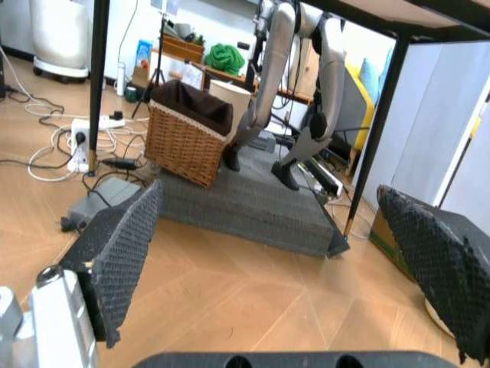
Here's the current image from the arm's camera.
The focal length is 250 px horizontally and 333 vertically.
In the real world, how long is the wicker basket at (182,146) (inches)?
approximately 11.5 inches
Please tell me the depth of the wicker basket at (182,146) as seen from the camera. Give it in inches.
approximately 38.6 inches
